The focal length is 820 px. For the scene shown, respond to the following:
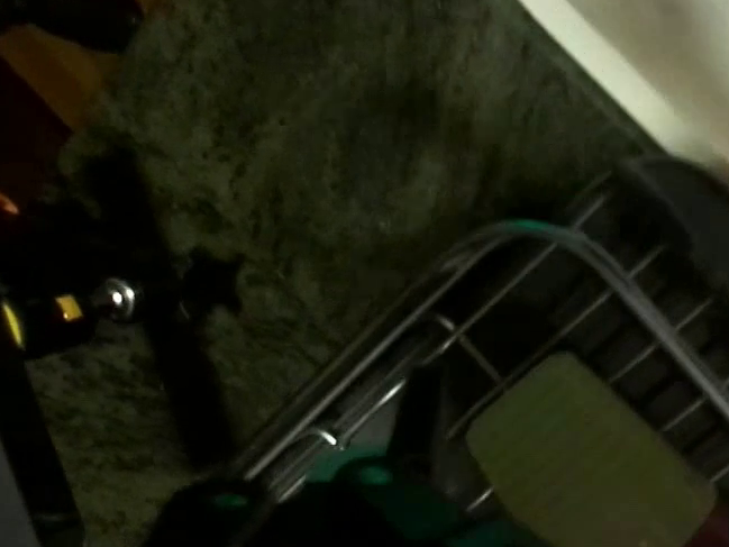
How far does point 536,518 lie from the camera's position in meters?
0.308

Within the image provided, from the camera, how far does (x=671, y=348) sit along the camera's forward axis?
0.887 feet

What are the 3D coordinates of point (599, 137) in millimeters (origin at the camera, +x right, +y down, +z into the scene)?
(112, -65, 384)

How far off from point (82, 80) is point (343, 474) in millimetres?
1727

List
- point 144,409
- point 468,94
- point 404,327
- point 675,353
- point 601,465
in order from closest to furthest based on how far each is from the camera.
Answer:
point 675,353 → point 601,465 → point 404,327 → point 468,94 → point 144,409

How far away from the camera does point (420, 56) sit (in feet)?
1.370

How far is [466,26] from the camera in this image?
15.92 inches

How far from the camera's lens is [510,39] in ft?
1.299

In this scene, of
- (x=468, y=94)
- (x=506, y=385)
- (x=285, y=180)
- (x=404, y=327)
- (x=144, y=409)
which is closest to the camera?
(x=404, y=327)

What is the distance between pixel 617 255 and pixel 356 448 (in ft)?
0.535

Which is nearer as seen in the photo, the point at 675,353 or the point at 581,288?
the point at 675,353

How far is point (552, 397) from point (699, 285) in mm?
93

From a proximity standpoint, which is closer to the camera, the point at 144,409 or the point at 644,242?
the point at 644,242

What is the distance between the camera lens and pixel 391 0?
16.50 inches

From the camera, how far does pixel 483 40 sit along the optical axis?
0.402m

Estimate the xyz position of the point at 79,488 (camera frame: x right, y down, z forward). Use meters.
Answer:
(-0.184, 0.142, 0.573)

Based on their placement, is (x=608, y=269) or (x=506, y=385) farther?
(x=506, y=385)

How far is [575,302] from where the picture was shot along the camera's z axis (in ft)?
1.196

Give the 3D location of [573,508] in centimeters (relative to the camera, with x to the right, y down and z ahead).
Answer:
(7.9, 9.0, 30.3)

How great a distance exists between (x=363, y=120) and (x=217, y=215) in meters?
0.106

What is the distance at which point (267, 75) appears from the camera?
0.457 metres

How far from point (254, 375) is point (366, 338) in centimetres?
18.2

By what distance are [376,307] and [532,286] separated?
0.108 metres
